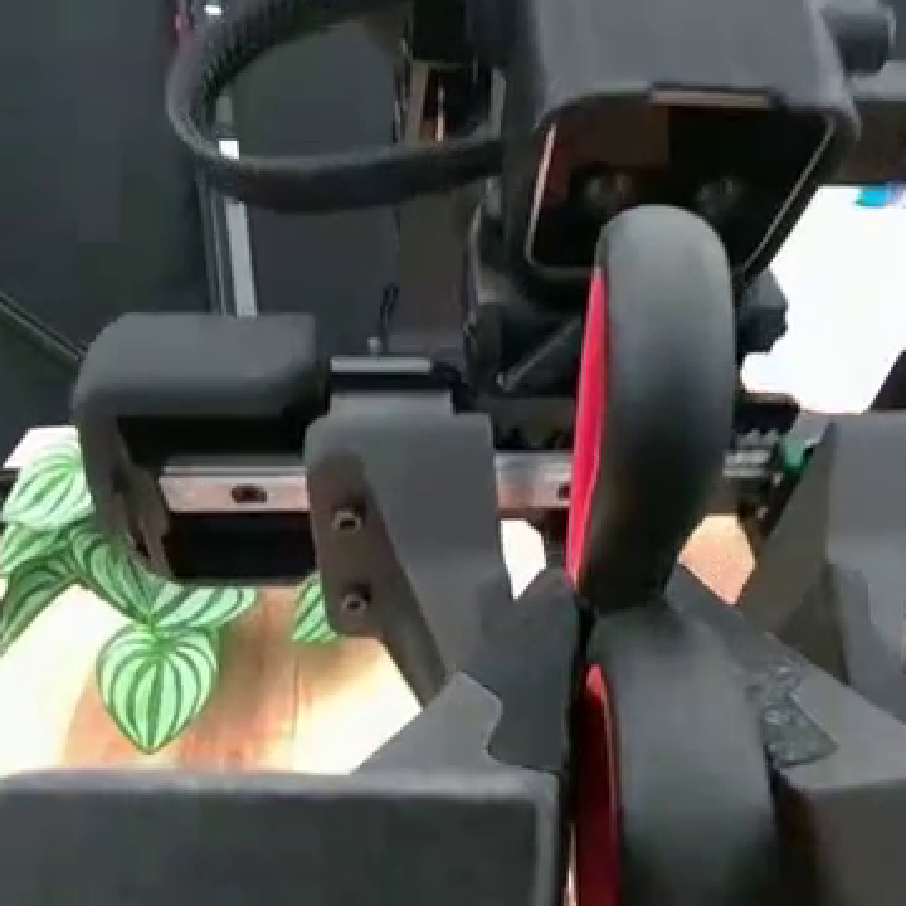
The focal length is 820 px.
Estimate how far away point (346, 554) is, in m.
0.142
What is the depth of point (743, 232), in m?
0.142
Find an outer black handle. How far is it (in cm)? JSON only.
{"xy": [658, 381], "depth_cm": 6.9}
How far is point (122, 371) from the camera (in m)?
0.127
